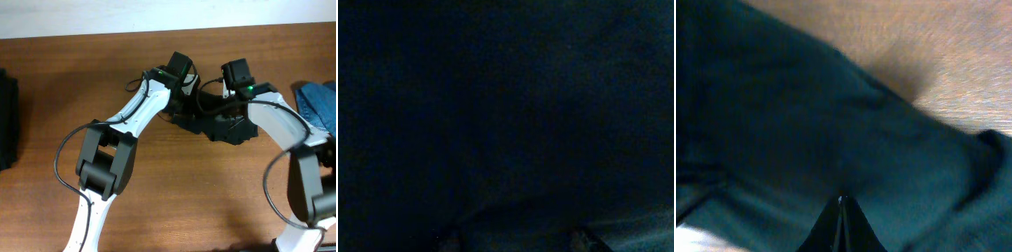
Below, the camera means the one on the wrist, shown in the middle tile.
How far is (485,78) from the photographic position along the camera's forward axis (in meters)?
0.102

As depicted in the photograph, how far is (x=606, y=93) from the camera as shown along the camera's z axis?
11.6cm

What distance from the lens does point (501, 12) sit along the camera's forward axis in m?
0.099

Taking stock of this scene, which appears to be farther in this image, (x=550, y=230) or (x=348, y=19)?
(x=550, y=230)

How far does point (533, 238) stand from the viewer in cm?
10.6

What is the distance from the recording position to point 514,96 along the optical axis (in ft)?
0.345

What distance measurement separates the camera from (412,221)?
0.096m

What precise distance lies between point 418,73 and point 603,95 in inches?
2.80

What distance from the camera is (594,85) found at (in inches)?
4.51

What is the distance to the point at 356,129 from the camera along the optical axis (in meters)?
0.089

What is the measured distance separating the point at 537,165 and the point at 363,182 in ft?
0.195

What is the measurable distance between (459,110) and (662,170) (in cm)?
8.9

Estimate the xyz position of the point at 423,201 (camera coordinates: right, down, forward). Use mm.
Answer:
(-28, 25, 97)

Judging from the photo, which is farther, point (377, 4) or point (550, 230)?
point (550, 230)

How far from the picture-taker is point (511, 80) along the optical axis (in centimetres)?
10.4

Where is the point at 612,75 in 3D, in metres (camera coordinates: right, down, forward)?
(0.044, -0.021, 0.118)

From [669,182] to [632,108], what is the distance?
3.6 cm

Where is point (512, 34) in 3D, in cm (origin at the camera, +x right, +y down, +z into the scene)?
(0.2, -3.2, 10.2)

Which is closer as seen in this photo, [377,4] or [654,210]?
[377,4]

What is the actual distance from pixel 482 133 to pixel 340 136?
0.044 m

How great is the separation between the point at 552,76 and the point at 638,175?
0.055 meters
